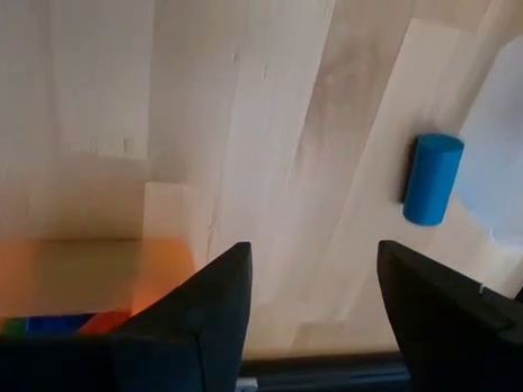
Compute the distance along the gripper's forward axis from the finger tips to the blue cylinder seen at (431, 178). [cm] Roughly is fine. 14
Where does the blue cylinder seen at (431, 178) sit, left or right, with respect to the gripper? right
